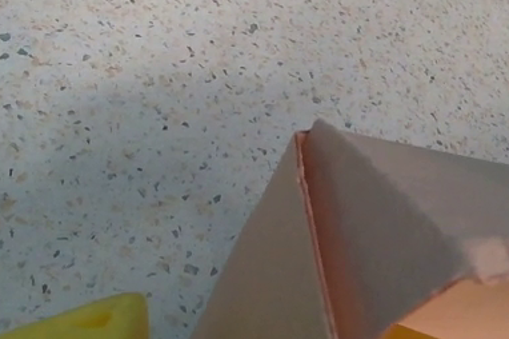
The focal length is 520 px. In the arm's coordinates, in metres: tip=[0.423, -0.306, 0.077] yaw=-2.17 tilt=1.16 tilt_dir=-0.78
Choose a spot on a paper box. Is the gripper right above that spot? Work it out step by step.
Paper box: at (371, 234)
Spot straight below the gripper: (213, 320)
Offset right in the picture ≈ 0.003 m
Offset up in the picture ≈ -0.001 m
Picture right, in the arm's axes = (cos(yaw), sin(yaw)) = (cos(-2.17), sin(-2.17)) = (-0.564, -0.826)
Picture up, in the arm's axes = (-sin(yaw), cos(yaw)) = (0.826, -0.564)
Move = offset right * picture right + offset up * picture up = 0.003 * (-0.564, -0.826) + (-0.001) * (0.826, -0.564) = (-0.003, -0.002) m
Target = tip + move = (0.423, -0.306) + (-0.003, -0.002) = (0.420, -0.308) m
Distance to move = sqrt((-0.003)^2 + (-0.002)^2) = 0.004 m
Lined up (within 0.02 m)? 0.004 < 0.02, so yes
